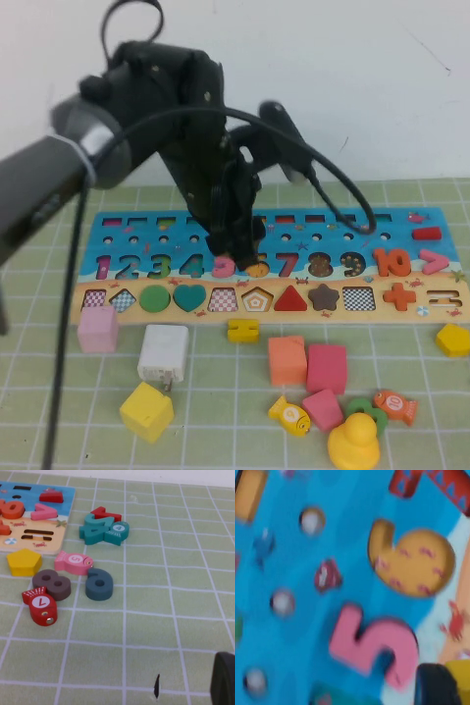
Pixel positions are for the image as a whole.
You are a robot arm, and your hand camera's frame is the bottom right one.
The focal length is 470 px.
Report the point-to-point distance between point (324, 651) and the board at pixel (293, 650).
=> 1.5 centimetres.
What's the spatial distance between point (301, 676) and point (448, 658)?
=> 6.8 centimetres.
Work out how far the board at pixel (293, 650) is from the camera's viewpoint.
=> 21.9 centimetres.
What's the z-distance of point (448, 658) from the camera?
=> 20.7 centimetres.
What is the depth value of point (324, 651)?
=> 21.6 centimetres.
